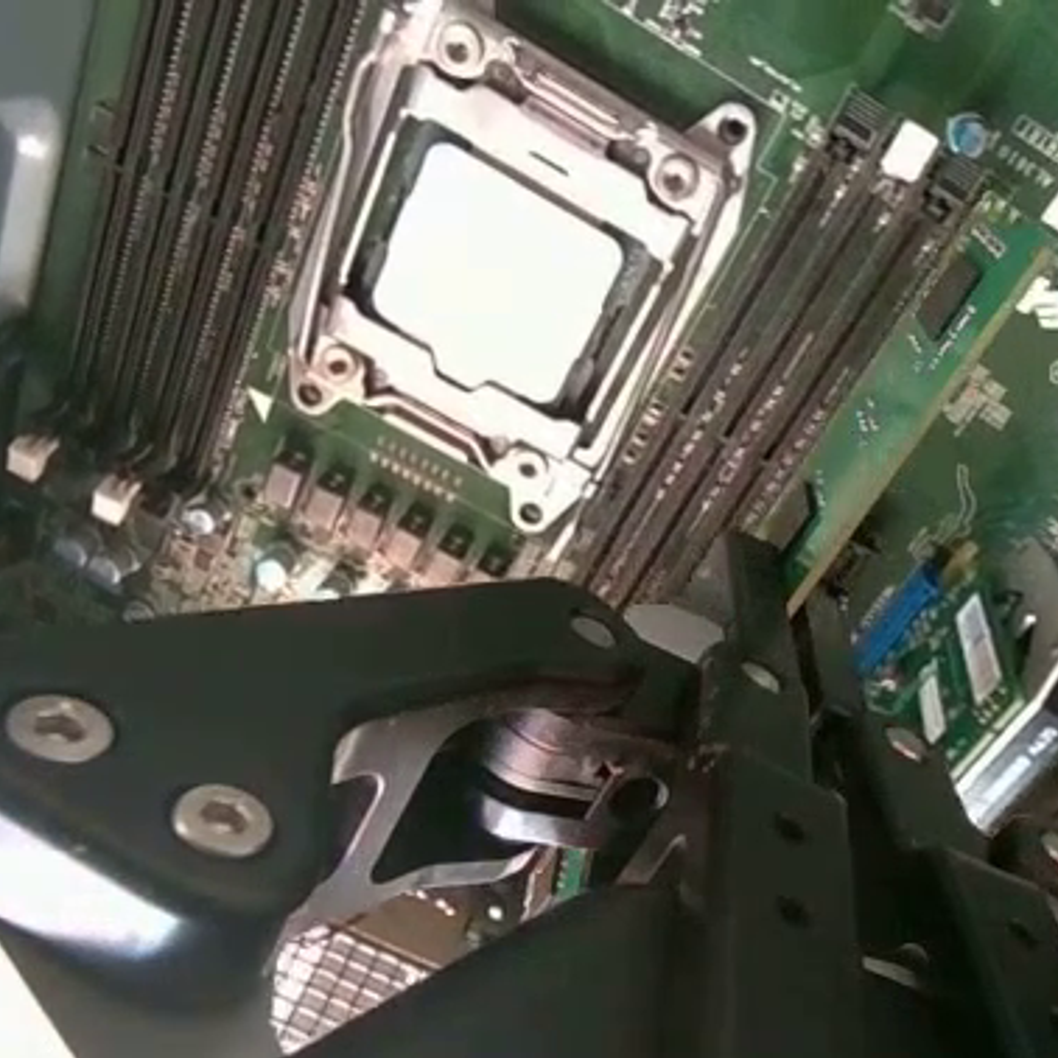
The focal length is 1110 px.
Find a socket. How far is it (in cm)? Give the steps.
Pixel: (494, 267)
Edge pixels: (413, 440), (590, 74)
Size in the image = √((590 - 413)² + (440 - 74)²) = 407 px
Physical size ≈ 8.4 cm
Distance from the camera = focal length × physical size / size in the image = 1110 × 8.4 / 407 = 22.9 cm
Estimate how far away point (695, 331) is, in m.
0.232
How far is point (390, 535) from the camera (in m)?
0.262
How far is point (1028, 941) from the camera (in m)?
0.096
